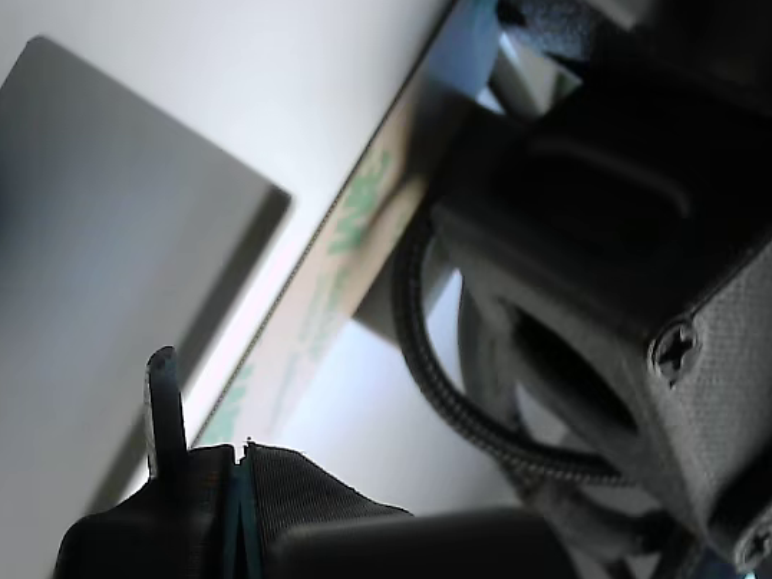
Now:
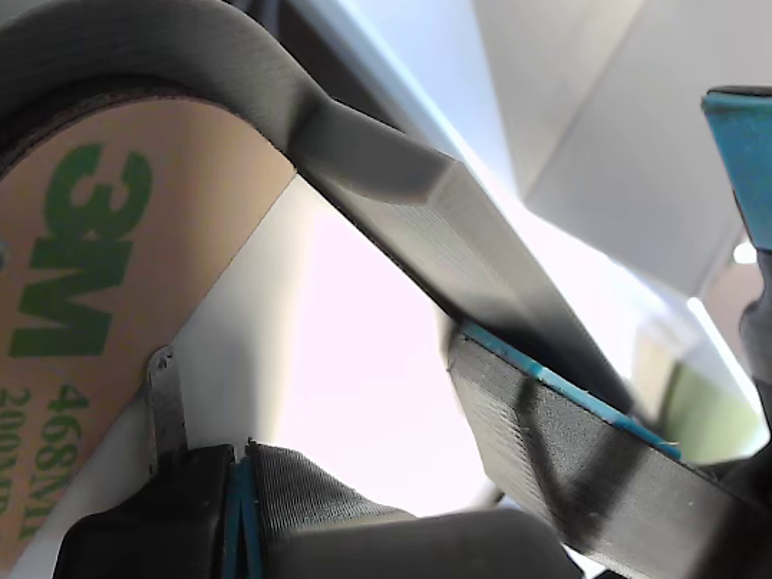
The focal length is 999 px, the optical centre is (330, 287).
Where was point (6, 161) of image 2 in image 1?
out of view
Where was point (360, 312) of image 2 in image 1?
out of view
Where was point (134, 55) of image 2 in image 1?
out of view
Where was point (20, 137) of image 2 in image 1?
out of view
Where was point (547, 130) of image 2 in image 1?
out of view
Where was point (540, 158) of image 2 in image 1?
out of view
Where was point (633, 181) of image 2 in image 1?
out of view
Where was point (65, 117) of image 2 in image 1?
out of view
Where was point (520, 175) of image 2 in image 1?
out of view
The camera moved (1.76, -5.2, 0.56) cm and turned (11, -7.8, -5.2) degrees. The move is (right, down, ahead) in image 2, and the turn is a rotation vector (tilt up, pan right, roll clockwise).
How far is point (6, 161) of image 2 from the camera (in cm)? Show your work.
Same point in image 1: out of view, so can't triangulate
Estimated depth ≈ 8.6 cm
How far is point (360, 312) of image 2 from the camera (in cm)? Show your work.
Same point in image 1: out of view, so can't triangulate
Estimated depth ≈ 13.3 cm
